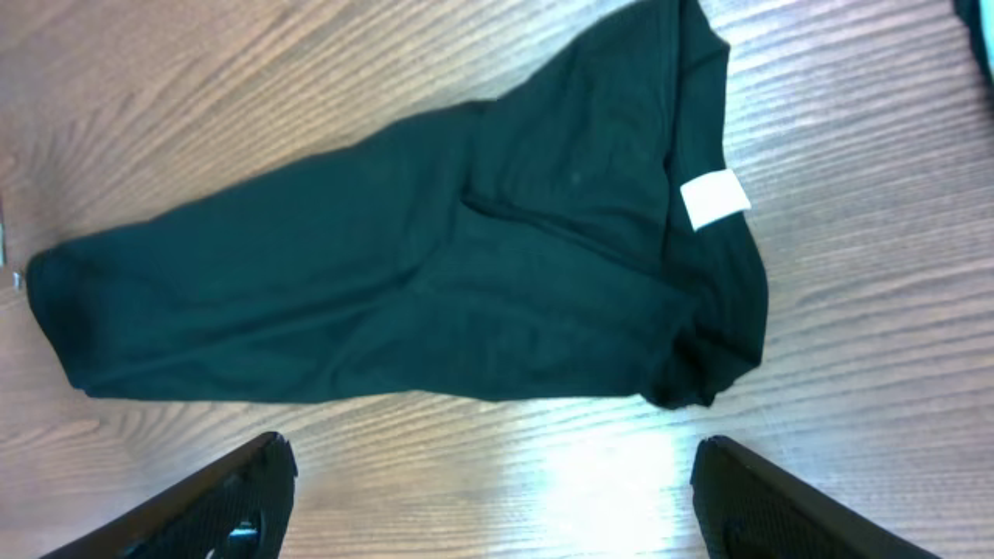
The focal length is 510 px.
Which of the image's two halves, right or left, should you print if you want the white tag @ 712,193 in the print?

right

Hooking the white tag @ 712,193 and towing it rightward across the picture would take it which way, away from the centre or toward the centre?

away from the centre

